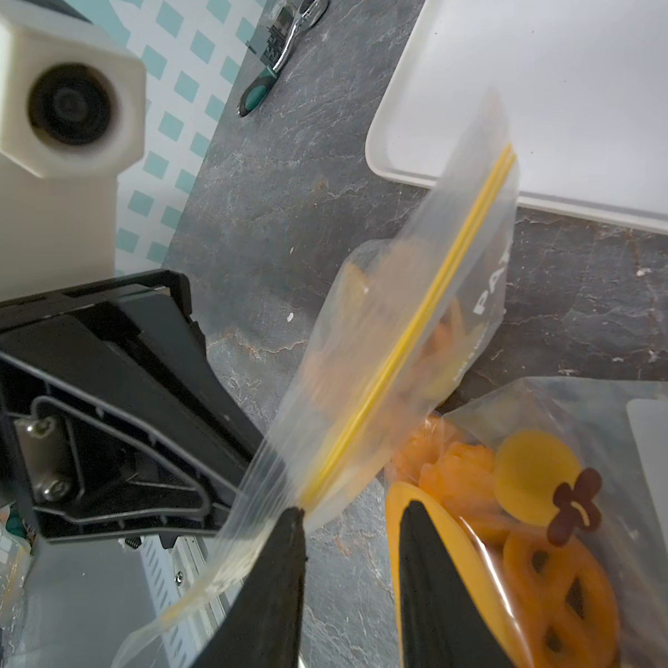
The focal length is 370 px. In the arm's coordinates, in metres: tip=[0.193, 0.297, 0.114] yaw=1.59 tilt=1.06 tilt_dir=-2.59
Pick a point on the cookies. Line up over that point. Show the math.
Cookies: pixel (553, 583)
Spot straight below the gripper: (473, 522)
Gap right in the image ≈ 0.025 m
Gap up in the image ≈ -0.015 m
Image right, in the arm's axes = (cos(yaw), sin(yaw)) = (cos(1.59), sin(1.59)) = (-0.019, 1.000)
Image up, in the arm's axes = (-sin(yaw), cos(yaw)) = (-1.000, -0.019)
Move = gap right × image right + gap up × image up = 0.025 × (-0.019, 1.000) + (-0.015) × (-1.000, -0.019) = (0.015, 0.025) m
New position = tip + move = (0.193, 0.297) + (0.015, 0.025) = (0.208, 0.322) m
Length of the move = √(0.015² + 0.025²) = 0.029 m
Lined up before moving (within 0.02 m)? 0.029 ≥ 0.02, so no
